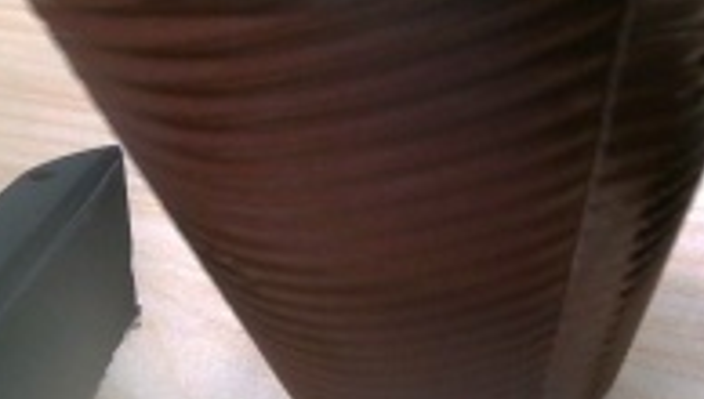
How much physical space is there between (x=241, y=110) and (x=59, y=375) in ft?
0.115

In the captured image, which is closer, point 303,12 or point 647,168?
point 303,12

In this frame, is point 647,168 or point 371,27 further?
point 647,168

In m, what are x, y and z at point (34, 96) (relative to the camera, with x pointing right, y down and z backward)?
(-0.091, -0.030, -0.226)

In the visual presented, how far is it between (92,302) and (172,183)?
1.7 cm

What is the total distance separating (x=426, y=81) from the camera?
0.184 feet

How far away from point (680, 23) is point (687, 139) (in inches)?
0.73

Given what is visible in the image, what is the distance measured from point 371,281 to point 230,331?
89mm

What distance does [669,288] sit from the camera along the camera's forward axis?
0.152 m

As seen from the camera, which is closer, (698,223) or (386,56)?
(386,56)

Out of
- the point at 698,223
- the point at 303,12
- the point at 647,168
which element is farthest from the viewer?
the point at 698,223

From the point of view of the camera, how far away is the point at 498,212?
0.069 metres

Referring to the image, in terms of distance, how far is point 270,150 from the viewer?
6.4cm

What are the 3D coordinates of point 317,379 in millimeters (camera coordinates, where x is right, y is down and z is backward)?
(-4, 23, -104)

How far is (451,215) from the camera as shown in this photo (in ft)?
0.225

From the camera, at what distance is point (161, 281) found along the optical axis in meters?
0.172

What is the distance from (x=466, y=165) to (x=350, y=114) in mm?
11

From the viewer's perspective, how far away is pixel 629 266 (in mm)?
87

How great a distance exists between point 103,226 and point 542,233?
46 mm

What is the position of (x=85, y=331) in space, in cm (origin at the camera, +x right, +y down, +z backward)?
(-2.7, 1.4, -8.3)

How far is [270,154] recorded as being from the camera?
64mm

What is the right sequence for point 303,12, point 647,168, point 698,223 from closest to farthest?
1. point 303,12
2. point 647,168
3. point 698,223

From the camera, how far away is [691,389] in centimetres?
13.8
